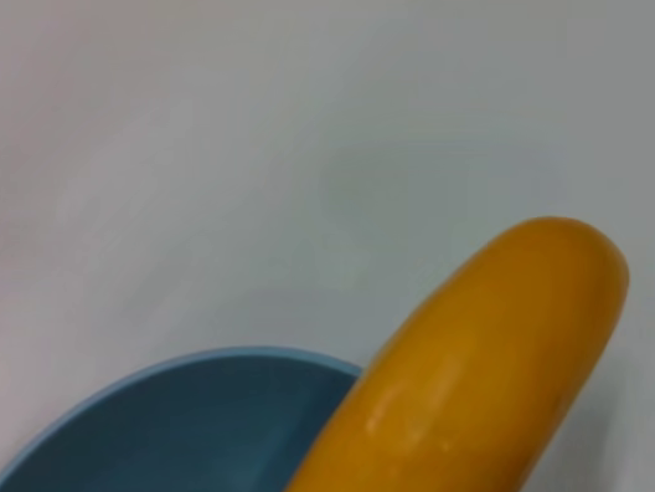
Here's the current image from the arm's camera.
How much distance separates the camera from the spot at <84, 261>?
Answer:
375 millimeters.
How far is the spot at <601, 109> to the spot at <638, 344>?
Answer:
127 millimeters.
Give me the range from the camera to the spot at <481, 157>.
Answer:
355 millimeters.
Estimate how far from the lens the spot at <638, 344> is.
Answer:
279 millimeters.
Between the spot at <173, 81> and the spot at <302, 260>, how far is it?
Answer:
171 millimeters.
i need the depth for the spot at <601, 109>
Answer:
355 millimeters.
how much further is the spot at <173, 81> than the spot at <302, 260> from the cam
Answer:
109 millimeters.
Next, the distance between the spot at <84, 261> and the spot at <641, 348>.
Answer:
257 millimeters.
